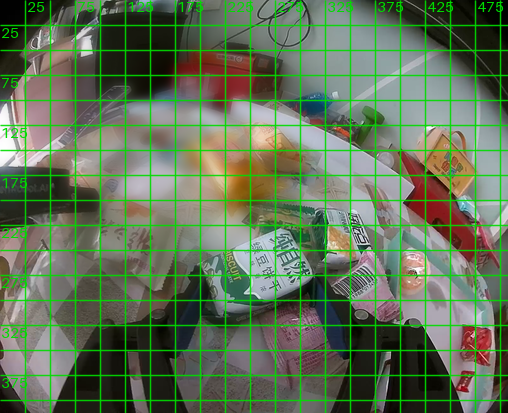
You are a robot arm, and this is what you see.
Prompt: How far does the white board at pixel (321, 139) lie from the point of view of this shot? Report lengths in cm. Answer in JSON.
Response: {"estimate_cm": 32.3}

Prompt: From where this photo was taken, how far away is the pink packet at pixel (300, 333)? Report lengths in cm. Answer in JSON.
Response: {"estimate_cm": 9.9}

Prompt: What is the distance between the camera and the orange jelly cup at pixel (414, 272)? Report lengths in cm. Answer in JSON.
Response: {"estimate_cm": 15.2}

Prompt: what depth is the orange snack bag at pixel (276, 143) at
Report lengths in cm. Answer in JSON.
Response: {"estimate_cm": 21.6}

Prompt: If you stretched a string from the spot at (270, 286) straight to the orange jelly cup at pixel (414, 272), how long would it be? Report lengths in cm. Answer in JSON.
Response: {"estimate_cm": 16.7}

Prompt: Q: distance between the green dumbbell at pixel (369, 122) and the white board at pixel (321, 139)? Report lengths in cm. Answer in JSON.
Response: {"estimate_cm": 29.7}

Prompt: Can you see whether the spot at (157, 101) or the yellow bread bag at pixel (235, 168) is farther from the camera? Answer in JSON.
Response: {"estimate": "spot at (157, 101)"}

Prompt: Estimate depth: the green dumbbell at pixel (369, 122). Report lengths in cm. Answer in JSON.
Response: {"estimate_cm": 45.5}

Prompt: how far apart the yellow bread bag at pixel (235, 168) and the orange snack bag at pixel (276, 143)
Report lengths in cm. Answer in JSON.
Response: {"estimate_cm": 7.9}

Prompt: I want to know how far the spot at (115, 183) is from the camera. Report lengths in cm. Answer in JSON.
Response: {"estimate_cm": 17.5}

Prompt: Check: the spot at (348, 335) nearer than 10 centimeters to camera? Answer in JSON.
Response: {"estimate": true}

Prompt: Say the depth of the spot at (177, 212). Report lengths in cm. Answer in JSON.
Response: {"estimate_cm": 17.2}

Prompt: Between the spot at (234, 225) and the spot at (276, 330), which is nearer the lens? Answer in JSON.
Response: {"estimate": "spot at (276, 330)"}

